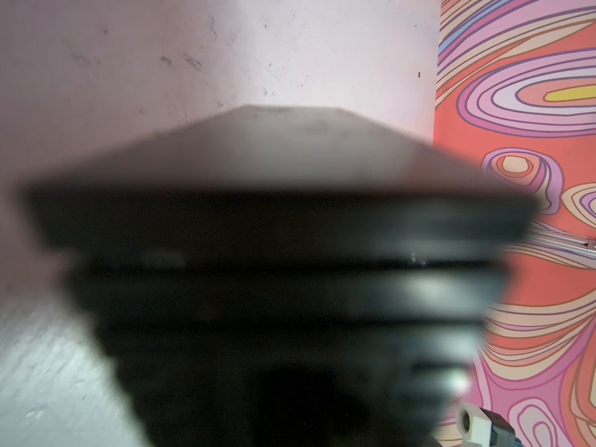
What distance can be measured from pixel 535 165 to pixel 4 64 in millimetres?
838

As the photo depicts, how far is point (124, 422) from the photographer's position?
0.115 meters

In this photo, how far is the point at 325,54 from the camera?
0.560ft

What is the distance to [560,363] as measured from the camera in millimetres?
656

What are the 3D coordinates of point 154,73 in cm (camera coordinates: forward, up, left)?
(8.9, 5.1, 5.2)

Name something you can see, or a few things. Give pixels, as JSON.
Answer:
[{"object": "switch", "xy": [279, 216]}]

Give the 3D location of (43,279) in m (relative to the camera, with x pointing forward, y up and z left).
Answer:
(0.078, -0.017, 0.081)

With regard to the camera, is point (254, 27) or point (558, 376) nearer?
point (254, 27)

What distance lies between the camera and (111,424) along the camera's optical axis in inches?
4.32

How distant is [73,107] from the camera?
7.3 cm

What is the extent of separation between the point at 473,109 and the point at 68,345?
0.703 metres

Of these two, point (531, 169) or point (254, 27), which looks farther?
point (531, 169)

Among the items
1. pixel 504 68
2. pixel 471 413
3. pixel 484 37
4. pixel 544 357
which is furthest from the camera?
pixel 544 357

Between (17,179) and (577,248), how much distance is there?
108.8 centimetres

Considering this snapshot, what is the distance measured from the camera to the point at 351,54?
0.199 metres

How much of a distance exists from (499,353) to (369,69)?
32.42 inches

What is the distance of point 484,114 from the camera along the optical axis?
1.789 ft

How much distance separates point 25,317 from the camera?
0.252 feet
